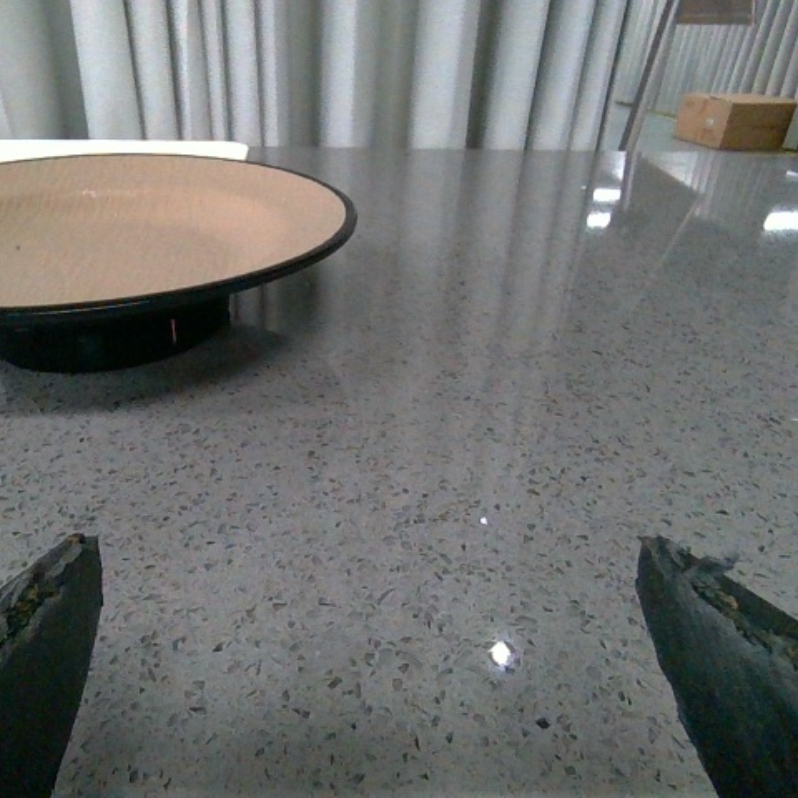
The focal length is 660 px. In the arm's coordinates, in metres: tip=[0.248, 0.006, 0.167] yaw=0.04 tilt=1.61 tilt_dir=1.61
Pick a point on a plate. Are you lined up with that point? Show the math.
Plate: pixel (67, 235)
Where the gripper would land if it went straight down: (350, 759)
Error right in the picture ≈ -0.128 m
Error up in the picture ≈ 0.257 m
Picture right, in the arm's axes = (cos(yaw), sin(yaw)) = (cos(0.04), sin(0.04)) = (0.999, 0.040)
Picture up, in the arm's axes = (-sin(yaw), cos(yaw)) = (-0.040, 0.999)
Move = error right × picture right + error up × picture up = -0.128 × (0.999, 0.040) + 0.257 × (-0.040, 0.999) = (-0.138, 0.252) m
New position = tip + move = (0.248, 0.006) + (-0.138, 0.252) = (0.110, 0.258) m
Length of the move = √((-0.138)² + 0.252²) = 0.287 m
Lined up (within 0.02 m)? 0.287 ≥ 0.02, so no
